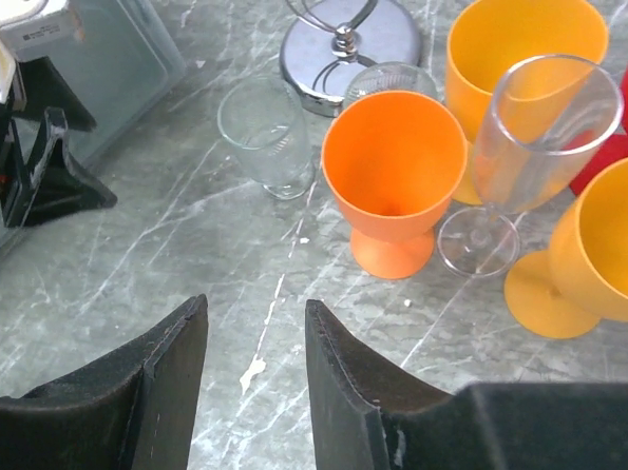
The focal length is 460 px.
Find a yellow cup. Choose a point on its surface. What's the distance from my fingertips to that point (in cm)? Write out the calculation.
Where the fingertips would meet: at (253, 308), depth ≈ 14.9 cm
Yellow cup: at (622, 271), depth ≈ 29.6 cm
Forward = object depth - fingertip depth = 29.6 - 14.9 = 14.7 cm
Right of the fingertips ≈ 23.5 cm
Down from the fingertips ≈ -0.5 cm
Distance = √(forward² + right² + down²) = √(14.7² + 23.5² + (-0.5)²) = 27.7 cm
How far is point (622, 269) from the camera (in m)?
0.296
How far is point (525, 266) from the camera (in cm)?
38.6
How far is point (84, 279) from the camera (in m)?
0.493
